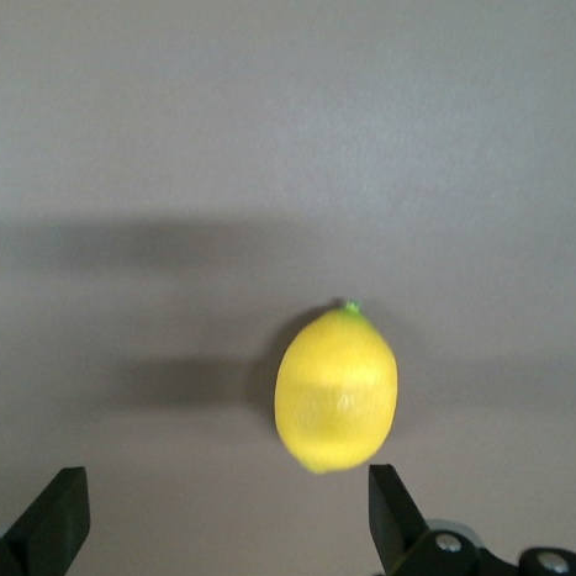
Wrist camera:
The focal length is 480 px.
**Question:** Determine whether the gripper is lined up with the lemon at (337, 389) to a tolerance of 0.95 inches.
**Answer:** No.

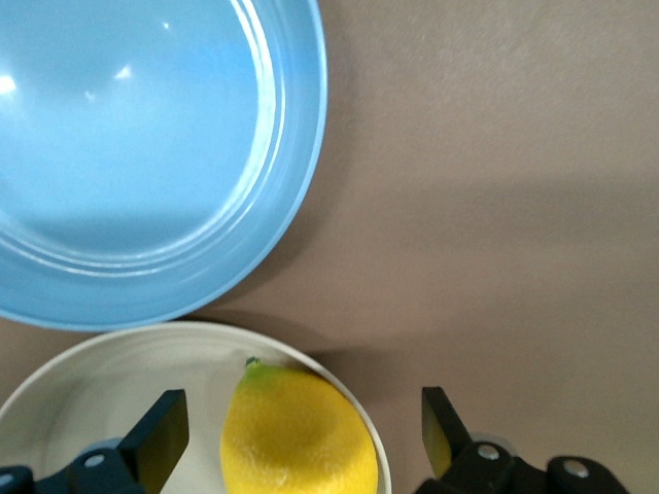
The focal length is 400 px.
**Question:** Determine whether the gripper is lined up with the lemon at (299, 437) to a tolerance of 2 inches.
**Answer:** Yes.

